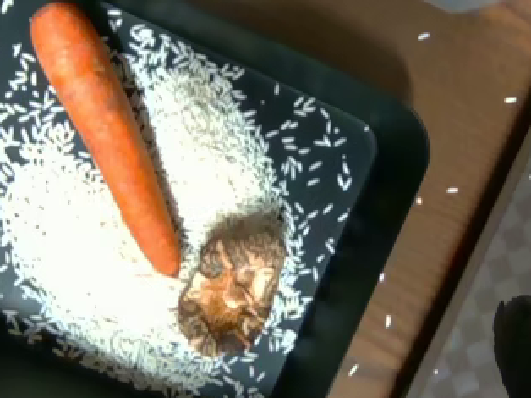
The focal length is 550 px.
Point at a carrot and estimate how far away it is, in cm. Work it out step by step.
Location: (68, 44)
Endpoints: (47, 5), (178, 269)
Apparent size = sqrt((178 - 47)**2 + (269 - 5)**2) = 295 px
True size ~ 13.3 cm
Distance = focal length * true size / apparent size = 550 * 13.3 / 295 = 24.8 cm
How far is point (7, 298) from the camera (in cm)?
26.4
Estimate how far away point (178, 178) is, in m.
0.271
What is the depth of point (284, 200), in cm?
27.6
